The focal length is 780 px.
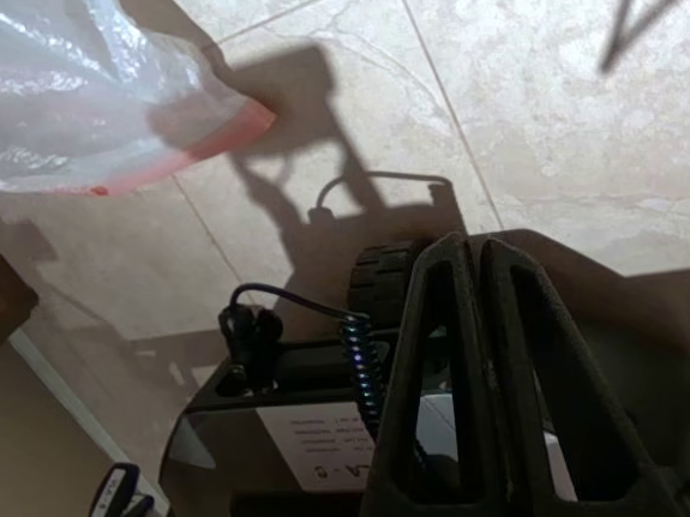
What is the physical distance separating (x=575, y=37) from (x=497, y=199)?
0.527 feet

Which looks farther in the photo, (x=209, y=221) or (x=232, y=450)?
(x=209, y=221)

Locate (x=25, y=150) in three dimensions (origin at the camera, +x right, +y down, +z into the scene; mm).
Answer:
(-289, -97, 743)

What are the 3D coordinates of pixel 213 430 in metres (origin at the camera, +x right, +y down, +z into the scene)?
(-0.101, 0.133, 0.608)

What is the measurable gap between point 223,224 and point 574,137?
37.6cm

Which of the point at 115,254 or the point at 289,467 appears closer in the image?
the point at 289,467

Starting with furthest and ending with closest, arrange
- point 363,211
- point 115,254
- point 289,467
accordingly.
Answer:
point 115,254
point 363,211
point 289,467

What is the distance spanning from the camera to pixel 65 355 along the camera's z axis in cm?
105.9

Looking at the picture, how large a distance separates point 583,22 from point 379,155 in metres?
0.215

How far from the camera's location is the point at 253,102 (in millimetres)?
695

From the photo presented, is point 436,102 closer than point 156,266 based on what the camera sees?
Yes

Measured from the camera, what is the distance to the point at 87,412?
3.635 ft

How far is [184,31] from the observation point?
0.717 m

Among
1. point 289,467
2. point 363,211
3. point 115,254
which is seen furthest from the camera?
point 115,254

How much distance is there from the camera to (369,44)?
658 millimetres

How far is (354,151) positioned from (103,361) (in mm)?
508

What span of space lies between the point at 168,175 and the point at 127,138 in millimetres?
122

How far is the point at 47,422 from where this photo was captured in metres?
1.064

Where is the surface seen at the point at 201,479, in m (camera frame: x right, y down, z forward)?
(-0.119, 0.185, 0.654)

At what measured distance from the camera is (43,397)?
106.9 centimetres

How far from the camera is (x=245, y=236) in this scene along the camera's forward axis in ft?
2.717

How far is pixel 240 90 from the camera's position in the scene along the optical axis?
2.392ft

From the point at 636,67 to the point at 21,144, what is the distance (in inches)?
21.21
